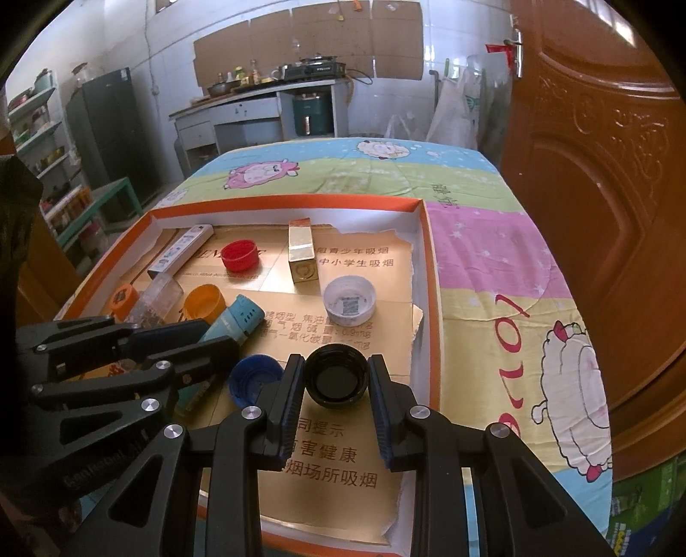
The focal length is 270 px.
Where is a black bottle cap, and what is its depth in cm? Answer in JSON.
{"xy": [337, 372], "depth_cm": 12.3}
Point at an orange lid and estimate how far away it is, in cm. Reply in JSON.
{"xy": [124, 296], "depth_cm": 17.2}
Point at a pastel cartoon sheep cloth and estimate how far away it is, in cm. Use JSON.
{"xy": [520, 366], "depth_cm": 13.0}
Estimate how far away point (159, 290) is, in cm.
16.3
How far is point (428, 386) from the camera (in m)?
0.112
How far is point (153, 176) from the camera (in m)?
2.047
